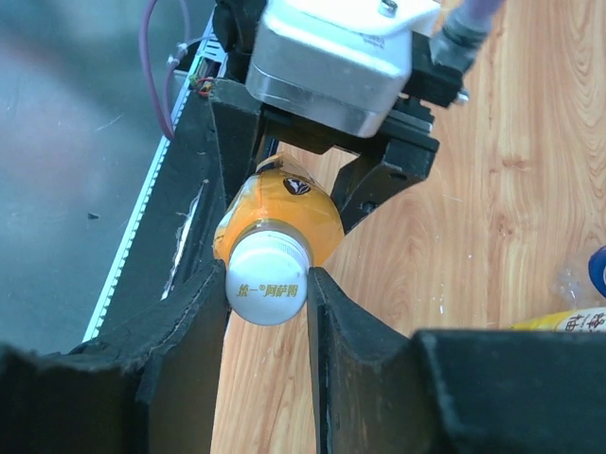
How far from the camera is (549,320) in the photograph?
1.181 feet

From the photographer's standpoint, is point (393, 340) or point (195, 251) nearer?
point (393, 340)

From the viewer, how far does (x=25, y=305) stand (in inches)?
15.68

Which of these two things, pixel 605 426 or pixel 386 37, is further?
pixel 386 37

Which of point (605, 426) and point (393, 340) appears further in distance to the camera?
point (393, 340)

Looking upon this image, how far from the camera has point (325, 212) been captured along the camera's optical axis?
181 millimetres

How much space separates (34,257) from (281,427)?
31.0 centimetres

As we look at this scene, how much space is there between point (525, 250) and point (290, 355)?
283 millimetres

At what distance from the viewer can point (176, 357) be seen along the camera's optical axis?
0.083m

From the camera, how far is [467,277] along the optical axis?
1.455ft

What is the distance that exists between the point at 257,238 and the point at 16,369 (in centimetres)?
11.1

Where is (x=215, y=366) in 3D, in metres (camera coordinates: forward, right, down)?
(0.127, -0.028, 0.044)

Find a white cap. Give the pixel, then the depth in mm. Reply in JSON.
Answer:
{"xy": [267, 280], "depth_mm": 144}

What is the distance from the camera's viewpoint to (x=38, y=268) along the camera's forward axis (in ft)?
1.354

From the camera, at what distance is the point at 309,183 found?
0.624 ft

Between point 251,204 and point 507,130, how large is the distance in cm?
45.6

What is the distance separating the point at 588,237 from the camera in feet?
1.542

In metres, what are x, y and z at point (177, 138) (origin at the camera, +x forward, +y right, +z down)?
(0.479, -0.151, -0.106)
